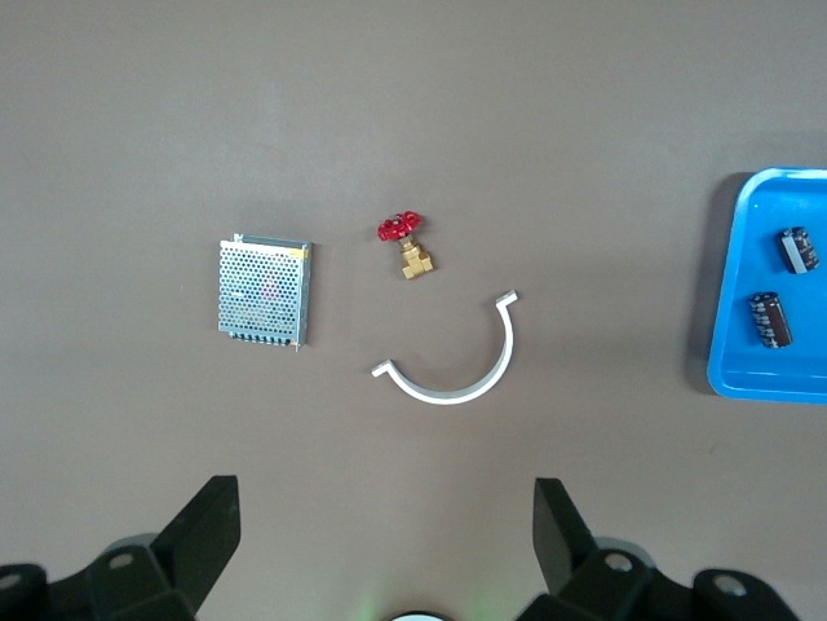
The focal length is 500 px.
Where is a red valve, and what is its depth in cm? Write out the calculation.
Pixel: (397, 227)
Endpoints: (378, 236), (420, 216)
Size in pixels = sqrt((420 - 378)^2 + (236 - 216)^2) = 47 px
True size: about 5.3 cm
Depth = focal length * true size / size in pixels = 500 * 5.3 / 47 = 56.4 cm
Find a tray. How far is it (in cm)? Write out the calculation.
Pixel: (779, 199)
Endpoints: (767, 170), (767, 400)
Size in pixels = 400 - 170 = 230 px
True size: about 26.5 cm
Depth = focal length * true size / size in pixels = 500 * 26.5 / 230 = 57.6 cm
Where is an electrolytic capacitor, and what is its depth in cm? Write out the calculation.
Pixel: (768, 313)
Endpoints: (761, 294), (779, 347)
Size in pixels = sqrt((779 - 761)^2 + (347 - 294)^2) = 56 px
True size: about 6.7 cm
Depth = focal length * true size / size in pixels = 500 * 6.7 / 56 = 59.8 cm
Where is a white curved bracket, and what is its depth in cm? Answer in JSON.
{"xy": [449, 397], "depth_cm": 62.3}
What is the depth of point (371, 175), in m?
0.591
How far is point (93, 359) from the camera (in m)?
0.663
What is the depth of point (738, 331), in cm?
59.9
